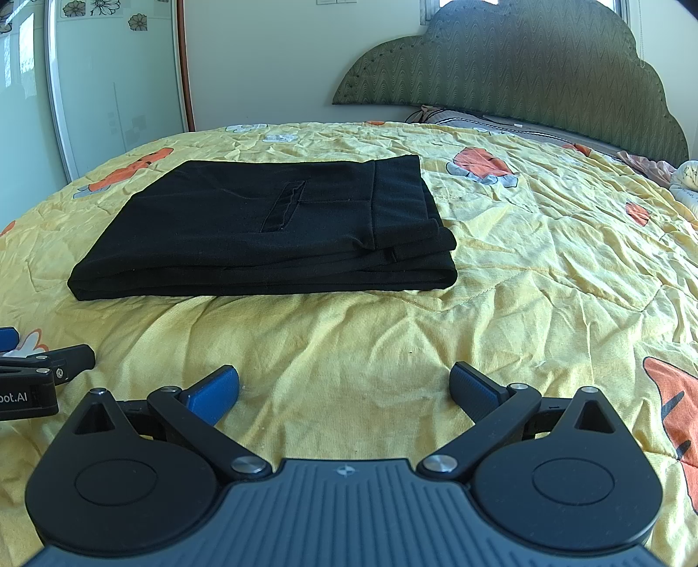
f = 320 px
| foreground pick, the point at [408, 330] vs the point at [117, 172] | point at [408, 330] |
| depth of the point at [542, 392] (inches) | 5.2 |
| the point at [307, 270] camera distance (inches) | 7.4 |
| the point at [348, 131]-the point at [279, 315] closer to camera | point at [279, 315] |
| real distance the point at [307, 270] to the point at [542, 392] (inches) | 5.7 |
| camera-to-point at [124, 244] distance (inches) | 7.8 |
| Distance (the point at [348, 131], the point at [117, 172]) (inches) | 17.6 |
